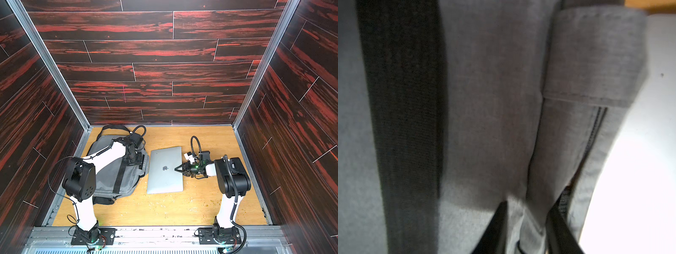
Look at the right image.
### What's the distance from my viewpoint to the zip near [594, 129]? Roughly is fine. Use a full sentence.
The z-distance from the camera to the zip near [594, 129] is 7 centimetres.

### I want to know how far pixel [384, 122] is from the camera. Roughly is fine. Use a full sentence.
The depth of pixel [384, 122] is 8 centimetres.

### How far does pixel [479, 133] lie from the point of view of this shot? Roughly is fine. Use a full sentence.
The distance between the lens and pixel [479, 133] is 9 centimetres.

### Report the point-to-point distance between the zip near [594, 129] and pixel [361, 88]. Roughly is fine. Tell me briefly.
Straight-line distance, the zip near [594, 129] to pixel [361, 88]: 12 centimetres.

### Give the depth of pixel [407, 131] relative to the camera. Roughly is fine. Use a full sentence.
The camera is separated from pixel [407, 131] by 8 centimetres.

